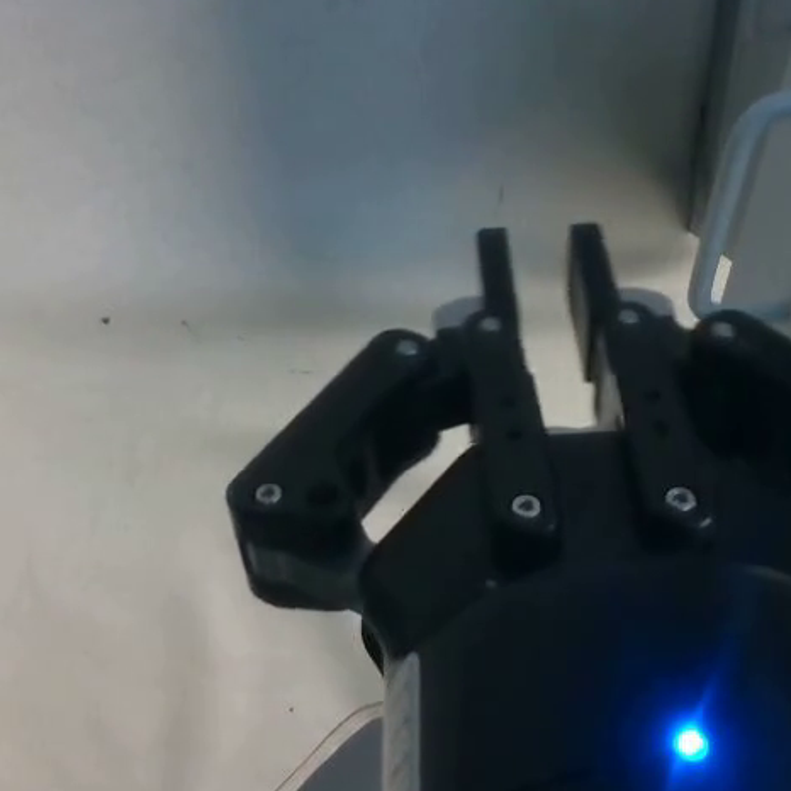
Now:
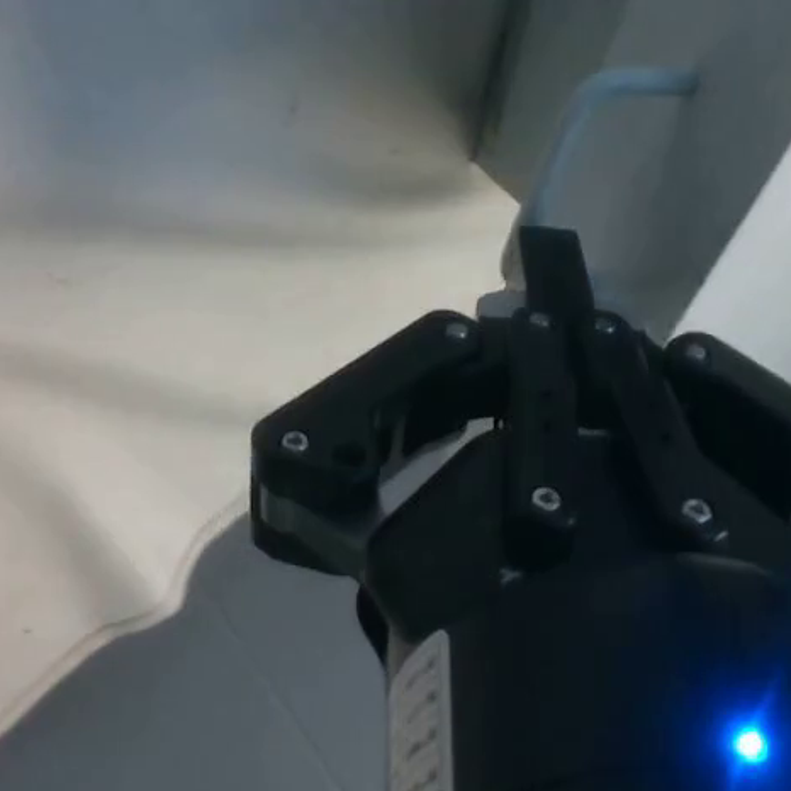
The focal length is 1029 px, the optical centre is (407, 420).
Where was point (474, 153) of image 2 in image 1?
[688, 222]
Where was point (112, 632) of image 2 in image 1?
[367, 715]
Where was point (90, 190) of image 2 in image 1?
[324, 285]
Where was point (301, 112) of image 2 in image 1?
[510, 197]
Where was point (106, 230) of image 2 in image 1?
[339, 320]
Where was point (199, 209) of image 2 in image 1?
[421, 295]
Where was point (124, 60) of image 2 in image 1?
[347, 165]
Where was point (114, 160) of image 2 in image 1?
[343, 256]
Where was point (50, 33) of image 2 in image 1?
[282, 149]
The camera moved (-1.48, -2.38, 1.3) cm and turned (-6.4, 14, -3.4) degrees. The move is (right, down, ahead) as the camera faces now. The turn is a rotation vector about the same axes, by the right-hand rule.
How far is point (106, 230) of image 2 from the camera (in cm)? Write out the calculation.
Same point in image 1: (339, 320)
Lens distortion: small
Without the rotation = (339, 320) rotated by (6.4, -14, 3.4) degrees = (83, 182)
Disparity in y = 182 - 230 = -48 px
Pixels from centre = 182 - 420 = -238 px
Depth = (focal length * move down - pixels from centre * move ahead) / disparity = (1029 * (-2.38) - (-238) * 1.3) / (-48) = (-2449.02 - (-309.4)) / (-48) = -2139.62 / (-48) = 44.6 cm
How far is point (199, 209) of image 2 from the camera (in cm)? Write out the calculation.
Same point in image 1: (421, 295)
Lens distortion: small
Without the rotation = (421, 295) rotated by (6.4, -14, 3.4) degrees = (174, 164)
Disparity in y = 164 - 209 = -45 px
Pixels from centre = 164 - 420 = -256 px
Depth = (focal length * move down - pixels from centre * move ahead) / disparity = (1029 * (-2.38) - (-256) * 1.3) / (-45) = (-2449.02 - (-332.8)) / (-45) = -2116.22 / (-45) = 47.0 cm
